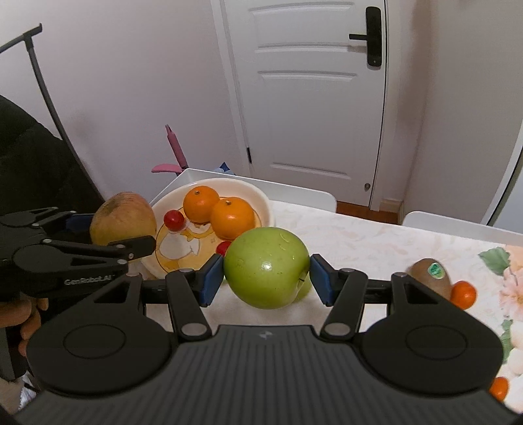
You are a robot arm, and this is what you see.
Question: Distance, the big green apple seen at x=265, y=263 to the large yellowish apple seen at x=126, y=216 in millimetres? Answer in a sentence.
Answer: My estimate is 135 millimetres.

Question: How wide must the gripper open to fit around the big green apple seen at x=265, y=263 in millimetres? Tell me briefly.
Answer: The big green apple seen at x=265, y=263: about 46 millimetres.

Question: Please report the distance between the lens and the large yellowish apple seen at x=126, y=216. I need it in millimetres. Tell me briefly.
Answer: Roughly 184 millimetres from the viewpoint.

